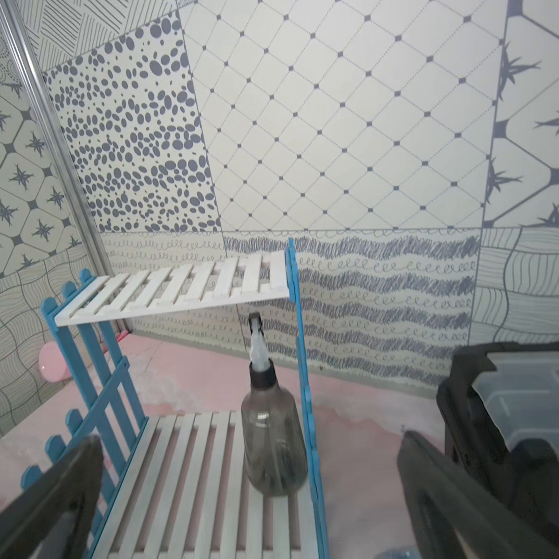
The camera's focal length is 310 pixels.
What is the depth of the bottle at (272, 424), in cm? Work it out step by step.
Physical size ≈ 18.6 cm
Edge pixels: (267, 348), (278, 495)
Size in the image = √((278 - 267)² + (495 - 348)²) = 147 px
Depth = focal length × physical size / size in the image = 310 × 18.6 / 147 = 39.2 cm
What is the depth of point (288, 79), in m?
0.449
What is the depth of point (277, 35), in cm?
43.2
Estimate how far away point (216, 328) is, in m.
0.738
